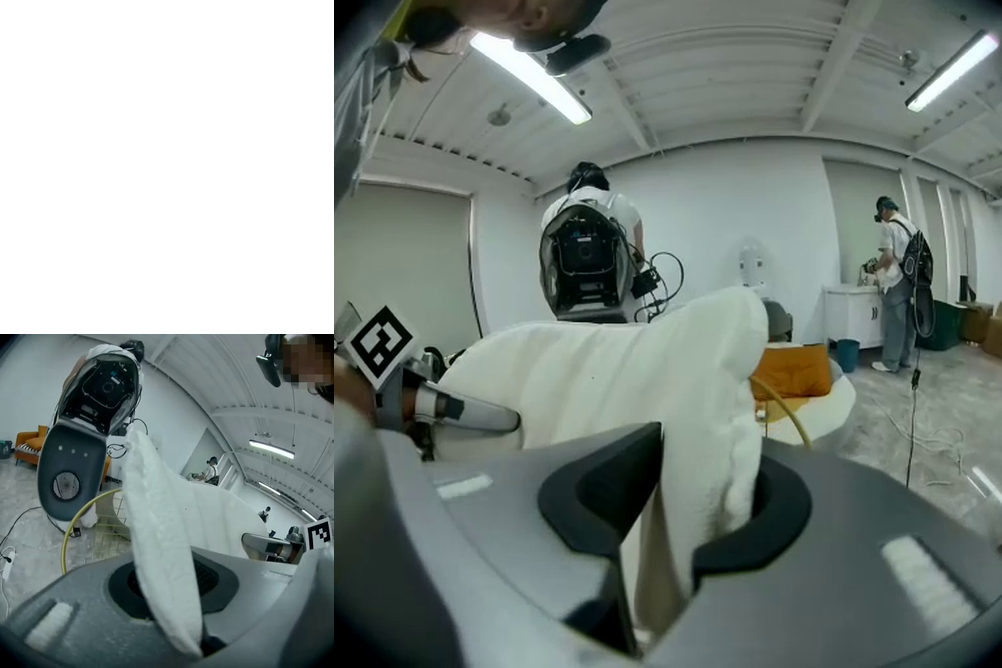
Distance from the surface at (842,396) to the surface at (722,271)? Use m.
1.69 m

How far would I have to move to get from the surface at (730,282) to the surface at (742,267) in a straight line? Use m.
0.27 m

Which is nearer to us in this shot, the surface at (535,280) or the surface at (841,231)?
the surface at (841,231)

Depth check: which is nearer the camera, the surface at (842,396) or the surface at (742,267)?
the surface at (842,396)

